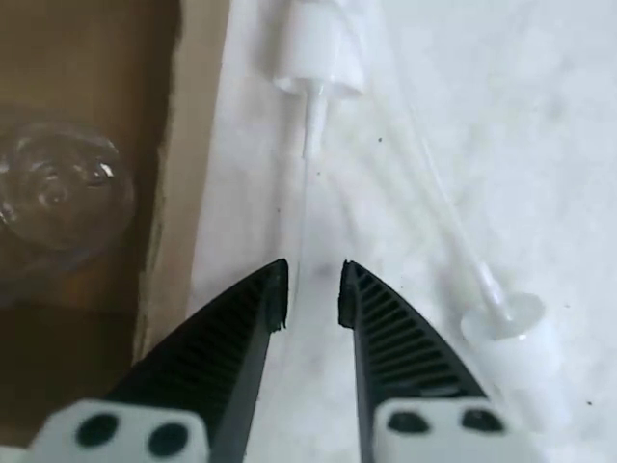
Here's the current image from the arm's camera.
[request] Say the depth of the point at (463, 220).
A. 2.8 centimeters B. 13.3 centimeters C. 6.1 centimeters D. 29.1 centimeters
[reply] B
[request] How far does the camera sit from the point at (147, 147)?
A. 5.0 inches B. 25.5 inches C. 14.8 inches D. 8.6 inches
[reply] A
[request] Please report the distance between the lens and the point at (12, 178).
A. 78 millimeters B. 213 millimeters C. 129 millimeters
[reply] C
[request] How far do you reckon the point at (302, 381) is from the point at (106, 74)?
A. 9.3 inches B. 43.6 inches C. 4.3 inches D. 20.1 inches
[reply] C
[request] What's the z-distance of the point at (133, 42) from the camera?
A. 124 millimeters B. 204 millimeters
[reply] A
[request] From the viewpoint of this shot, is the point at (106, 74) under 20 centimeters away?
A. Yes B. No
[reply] A
